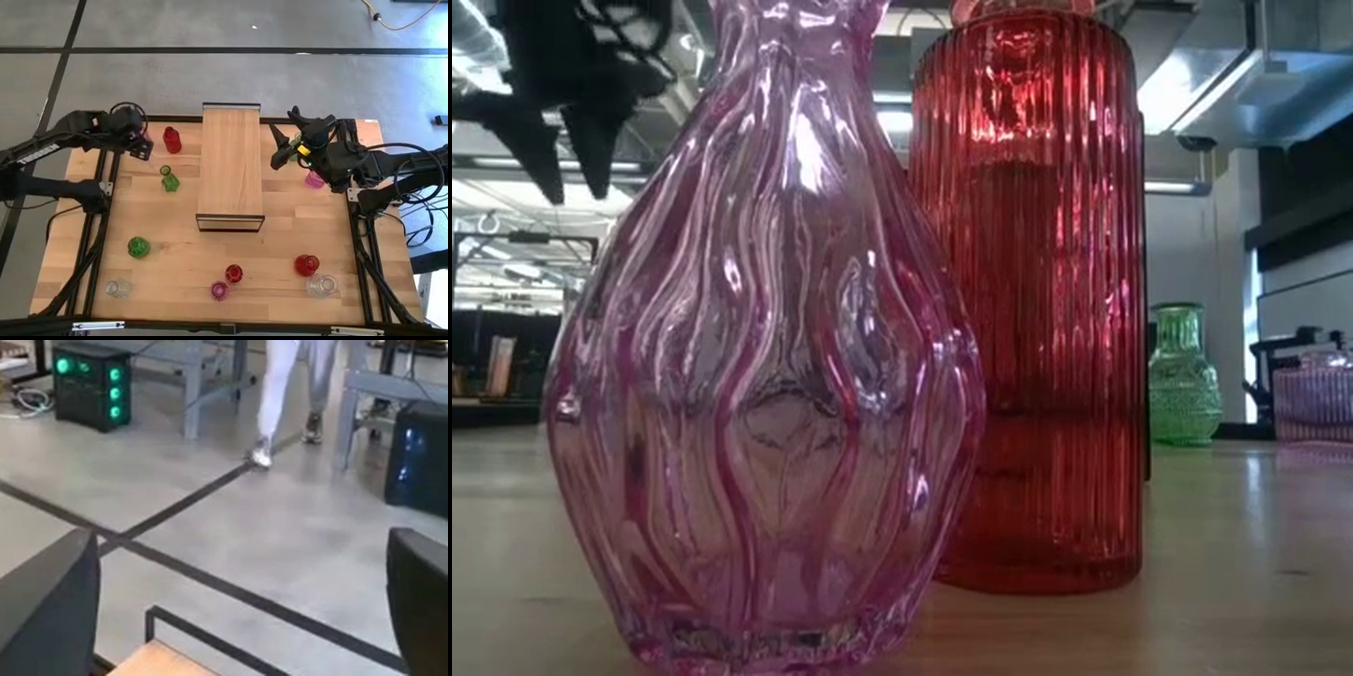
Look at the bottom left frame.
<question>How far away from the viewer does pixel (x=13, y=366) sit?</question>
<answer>Roughly 432.5cm.</answer>
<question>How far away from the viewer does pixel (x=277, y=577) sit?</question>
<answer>Roughly 237.6cm.</answer>
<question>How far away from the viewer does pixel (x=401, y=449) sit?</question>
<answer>Roughly 288.8cm.</answer>
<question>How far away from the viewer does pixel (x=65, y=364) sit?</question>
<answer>Roughly 362.5cm.</answer>
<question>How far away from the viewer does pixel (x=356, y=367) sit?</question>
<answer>Roughly 313.6cm.</answer>
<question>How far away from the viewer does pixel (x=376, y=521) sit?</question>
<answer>Roughly 283.2cm.</answer>
